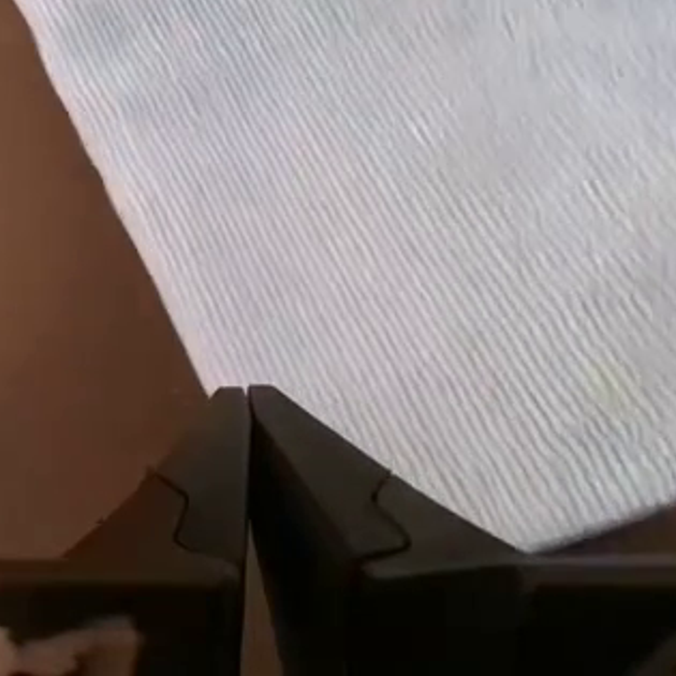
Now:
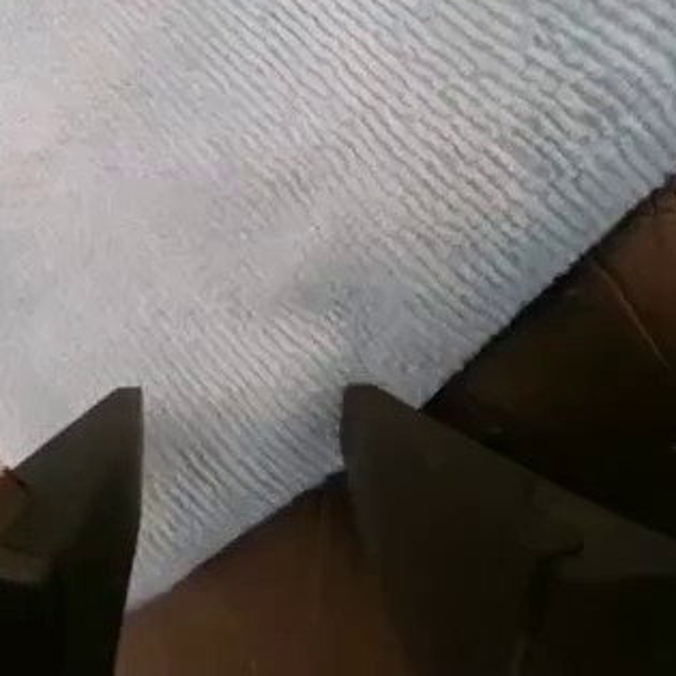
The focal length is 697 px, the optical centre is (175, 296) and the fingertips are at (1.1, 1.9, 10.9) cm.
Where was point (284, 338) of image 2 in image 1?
[538, 435]
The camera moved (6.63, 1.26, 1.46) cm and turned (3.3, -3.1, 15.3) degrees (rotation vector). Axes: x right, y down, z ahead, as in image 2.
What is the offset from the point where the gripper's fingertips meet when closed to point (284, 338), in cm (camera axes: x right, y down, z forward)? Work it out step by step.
Same point in image 1: (538, 435)
Lens distortion: small
Without the rotation = (538, 435) rotated by (-3.3, 3.1, -15.3) degrees = (621, 371)
Disparity in x = 621 - 284 = 337 px
Pixels from centre = 621 - 175 = 446 px
Depth = (focal length × move right - pixels from centre × move ahead) / disparity = (697 × 6.63 - 446 × 1.46) / 337 = (4621.11 - 651.16) / 337 = 3969.95 / 337 = 11.8 cm
Right of the camera = (x - centre x) × depth / focal length = (284 - 175) × 11.8 / 697 = 1.8 cm
Down from the camera = (y - centre y) × depth / focal length = (338 - 296) × 11.8 / 697 = 0.7 cm
From the fingertips = (right, down, depth) - fingertips = (1.8, 0.7, 11.8) - (1.1, 1.9, 10.9) = (0.7, -1.2, 0.9) cm
Between the fingers? maybe
